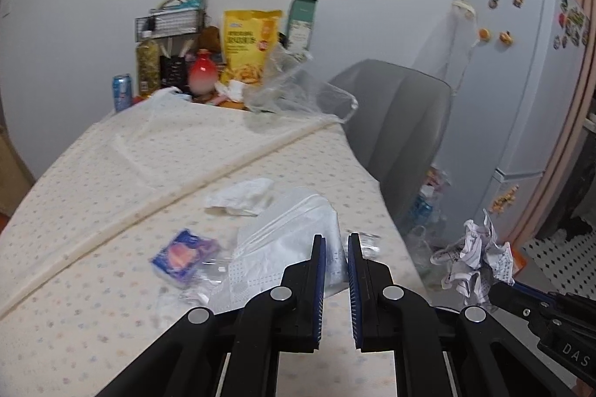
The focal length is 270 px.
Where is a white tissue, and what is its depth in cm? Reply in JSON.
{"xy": [248, 197], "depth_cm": 33.9}
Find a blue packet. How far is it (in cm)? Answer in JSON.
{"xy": [178, 260], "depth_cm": 24.4}
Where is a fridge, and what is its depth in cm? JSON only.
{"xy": [511, 103], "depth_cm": 87.5}
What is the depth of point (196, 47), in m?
0.81
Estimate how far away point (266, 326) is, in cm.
6.4
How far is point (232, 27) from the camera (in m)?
0.74
